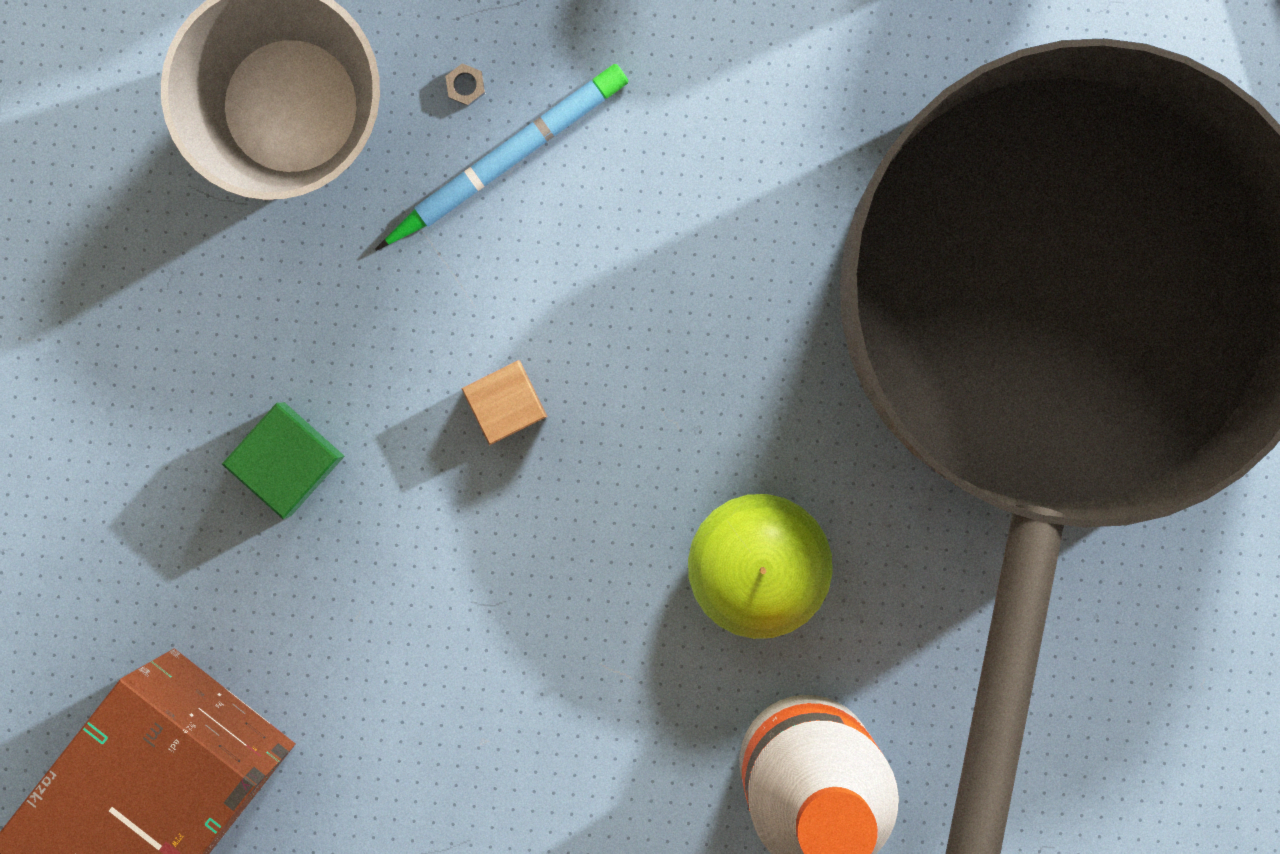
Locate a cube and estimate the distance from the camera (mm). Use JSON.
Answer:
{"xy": [504, 402], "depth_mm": 1449}

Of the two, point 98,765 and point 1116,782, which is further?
point 1116,782

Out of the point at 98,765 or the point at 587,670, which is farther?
the point at 587,670

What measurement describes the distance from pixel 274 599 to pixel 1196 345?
16.67 inches

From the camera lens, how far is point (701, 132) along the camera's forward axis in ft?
4.84

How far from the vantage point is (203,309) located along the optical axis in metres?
1.48

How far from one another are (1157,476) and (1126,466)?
0.57 inches

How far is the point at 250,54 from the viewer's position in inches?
57.89

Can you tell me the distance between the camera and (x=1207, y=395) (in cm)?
147.2

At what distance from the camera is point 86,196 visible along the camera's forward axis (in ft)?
4.84

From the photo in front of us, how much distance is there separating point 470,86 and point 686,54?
97 mm

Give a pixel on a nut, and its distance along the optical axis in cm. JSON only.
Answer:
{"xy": [460, 72], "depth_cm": 146.6}

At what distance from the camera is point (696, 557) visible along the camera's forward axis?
1.44m

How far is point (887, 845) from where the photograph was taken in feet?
4.85

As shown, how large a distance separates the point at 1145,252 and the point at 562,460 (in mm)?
274

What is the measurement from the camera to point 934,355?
1472 mm

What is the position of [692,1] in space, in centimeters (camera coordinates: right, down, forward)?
(2.3, -18.8, 147.4)

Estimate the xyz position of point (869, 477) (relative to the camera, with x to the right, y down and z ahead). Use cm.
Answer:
(10.2, 2.2, 147.7)
